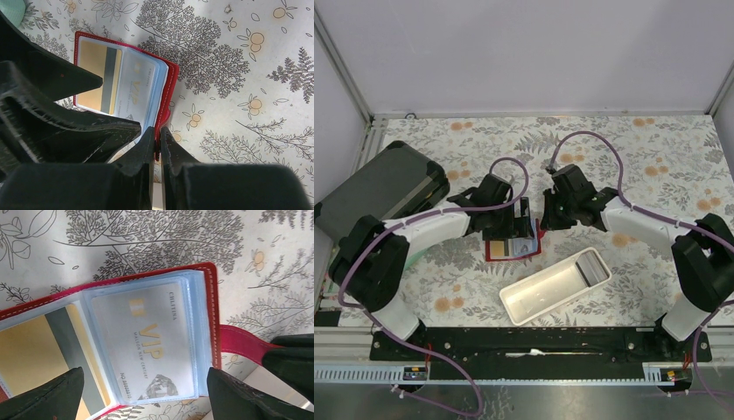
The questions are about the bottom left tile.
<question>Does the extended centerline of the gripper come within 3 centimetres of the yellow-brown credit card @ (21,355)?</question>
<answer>nope</answer>
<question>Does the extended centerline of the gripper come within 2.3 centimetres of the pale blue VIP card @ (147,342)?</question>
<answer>yep</answer>
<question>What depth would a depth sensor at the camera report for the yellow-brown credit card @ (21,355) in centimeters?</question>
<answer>13.8</answer>
